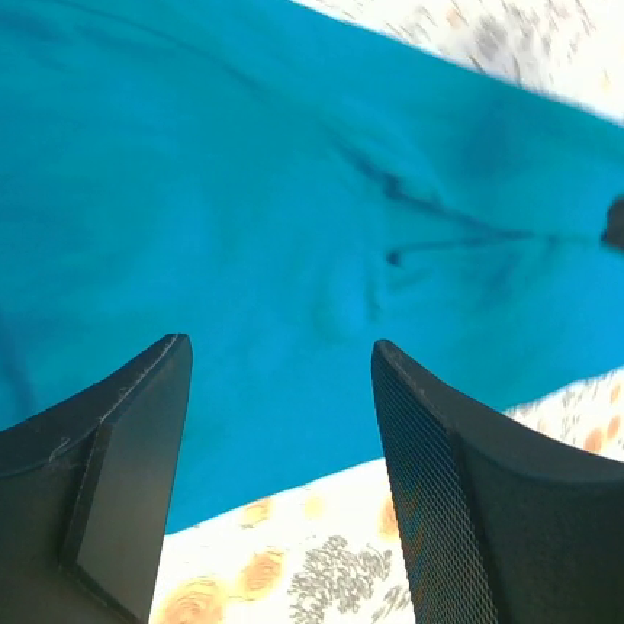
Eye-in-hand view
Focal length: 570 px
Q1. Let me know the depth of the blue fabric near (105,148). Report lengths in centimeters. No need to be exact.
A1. Around 20 centimetres.

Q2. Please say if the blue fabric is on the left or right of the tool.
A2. Left.

